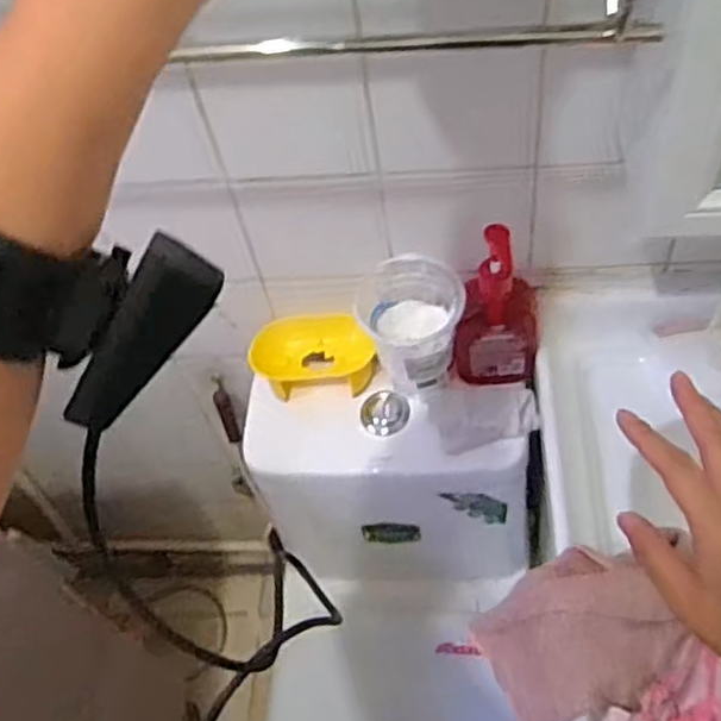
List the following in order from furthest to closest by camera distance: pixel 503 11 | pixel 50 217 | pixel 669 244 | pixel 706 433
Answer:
pixel 669 244 > pixel 503 11 > pixel 706 433 > pixel 50 217

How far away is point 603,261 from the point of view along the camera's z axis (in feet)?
2.952

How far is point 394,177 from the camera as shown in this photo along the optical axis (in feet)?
2.598

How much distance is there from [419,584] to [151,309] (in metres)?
0.897

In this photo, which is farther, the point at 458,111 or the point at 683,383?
the point at 458,111

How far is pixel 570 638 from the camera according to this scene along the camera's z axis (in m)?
0.714

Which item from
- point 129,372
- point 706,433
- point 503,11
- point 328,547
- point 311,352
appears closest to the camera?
point 129,372

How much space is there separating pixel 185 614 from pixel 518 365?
1029 millimetres

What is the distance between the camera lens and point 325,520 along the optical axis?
3.698 ft

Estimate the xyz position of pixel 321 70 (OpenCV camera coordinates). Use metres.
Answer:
(-0.034, -0.258, 0.697)

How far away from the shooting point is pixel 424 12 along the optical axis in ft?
2.087

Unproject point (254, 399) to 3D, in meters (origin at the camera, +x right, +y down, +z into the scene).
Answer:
(-0.132, 0.047, 1.004)

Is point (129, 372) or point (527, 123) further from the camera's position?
point (527, 123)

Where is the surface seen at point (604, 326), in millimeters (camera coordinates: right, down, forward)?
(291, -41, 927)

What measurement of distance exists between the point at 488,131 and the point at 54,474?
112.7 centimetres

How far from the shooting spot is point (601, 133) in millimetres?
716

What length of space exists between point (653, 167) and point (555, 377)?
31.8 centimetres

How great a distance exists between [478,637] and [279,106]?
1.816 ft

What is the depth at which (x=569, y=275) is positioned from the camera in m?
0.909

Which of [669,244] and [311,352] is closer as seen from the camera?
[669,244]

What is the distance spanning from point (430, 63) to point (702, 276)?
0.422 m

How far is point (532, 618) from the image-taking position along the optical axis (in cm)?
74.0

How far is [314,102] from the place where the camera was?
0.730m
